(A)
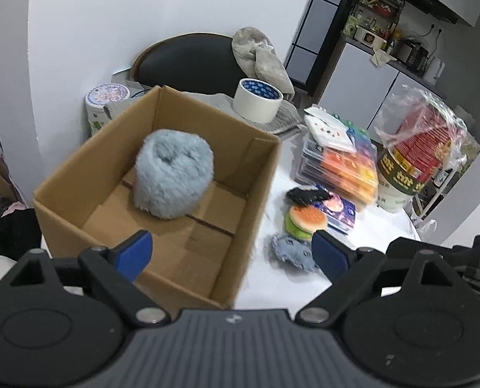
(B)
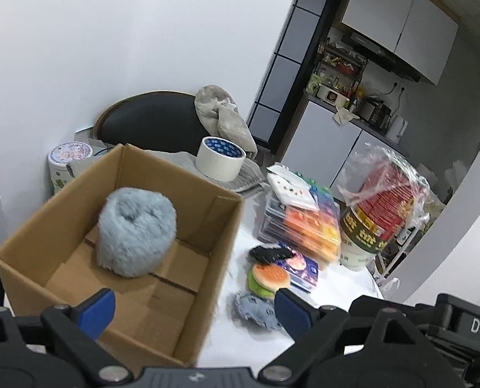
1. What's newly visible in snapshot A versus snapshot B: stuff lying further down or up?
down
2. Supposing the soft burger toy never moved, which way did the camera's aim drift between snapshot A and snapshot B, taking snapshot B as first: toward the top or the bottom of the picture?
the bottom
